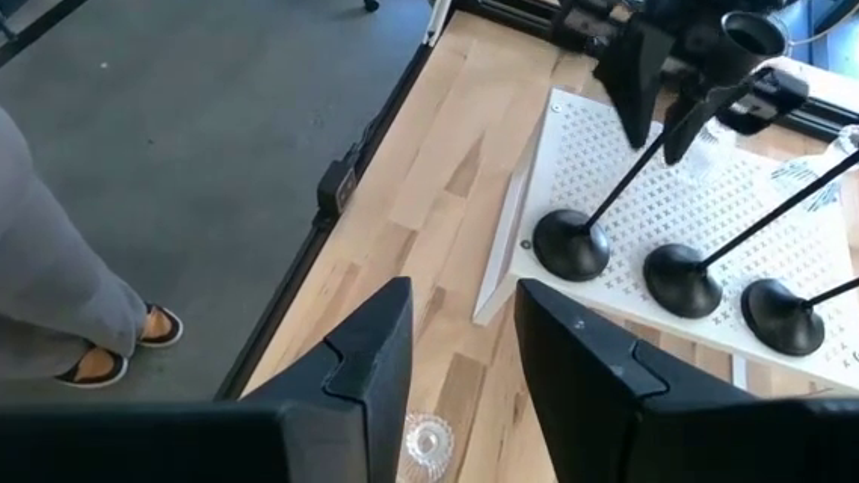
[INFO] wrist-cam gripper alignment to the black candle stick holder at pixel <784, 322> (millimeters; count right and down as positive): [289, 172]
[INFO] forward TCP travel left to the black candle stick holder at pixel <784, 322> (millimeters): 252
